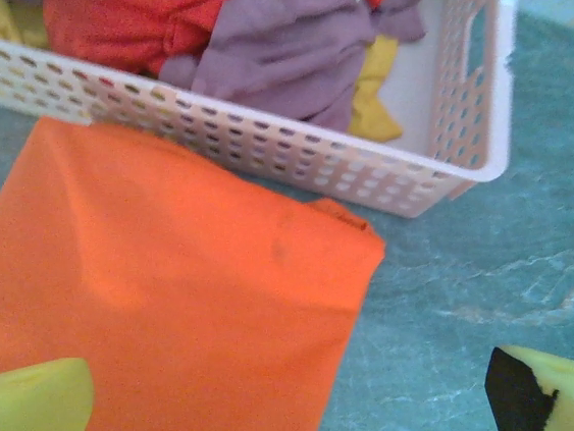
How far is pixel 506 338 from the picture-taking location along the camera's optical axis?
0.864 ft

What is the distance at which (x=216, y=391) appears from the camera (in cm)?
18.1

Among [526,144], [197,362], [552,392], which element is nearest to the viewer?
[552,392]

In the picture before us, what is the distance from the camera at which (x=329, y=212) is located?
23.4 centimetres

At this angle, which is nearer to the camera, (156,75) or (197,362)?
(197,362)

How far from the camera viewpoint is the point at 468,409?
0.799ft

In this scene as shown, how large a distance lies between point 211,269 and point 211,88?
103 mm

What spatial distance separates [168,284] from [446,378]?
0.590 feet

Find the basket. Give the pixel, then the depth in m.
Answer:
(410, 177), 0.231 m

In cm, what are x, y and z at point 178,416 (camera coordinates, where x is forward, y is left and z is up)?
(17.4, 4.8, -8.8)

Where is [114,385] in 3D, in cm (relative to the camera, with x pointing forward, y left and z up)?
(17.3, 7.6, -7.5)

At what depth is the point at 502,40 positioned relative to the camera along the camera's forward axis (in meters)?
0.250

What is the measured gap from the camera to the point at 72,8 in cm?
23.3

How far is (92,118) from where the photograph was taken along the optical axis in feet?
0.858

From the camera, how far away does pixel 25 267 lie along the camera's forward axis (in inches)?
7.06

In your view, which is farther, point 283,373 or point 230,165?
point 230,165

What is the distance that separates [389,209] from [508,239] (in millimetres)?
93

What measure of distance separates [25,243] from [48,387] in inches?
5.08
